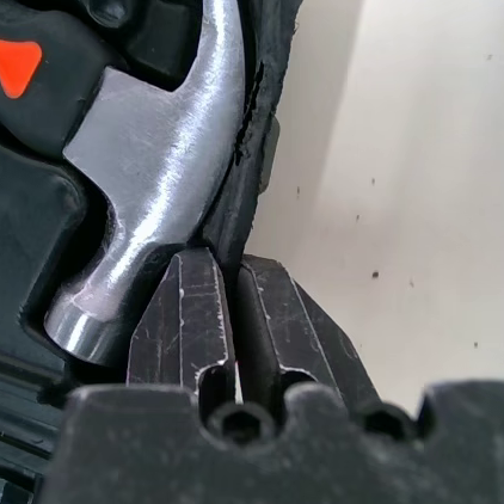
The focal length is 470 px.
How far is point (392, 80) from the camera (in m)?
0.148
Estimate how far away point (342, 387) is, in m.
0.062
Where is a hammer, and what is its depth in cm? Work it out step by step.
Location: (153, 182)
Edges: (82, 124), (216, 195)
Apparent size = √((216 − 82)² + (195 − 124)²) = 152 px
Actual size ≈ 3.2 cm
Distance from the camera = focal length × actual size / apparent size = 470 × 3.2 / 152 = 9.9 cm
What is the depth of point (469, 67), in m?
0.144
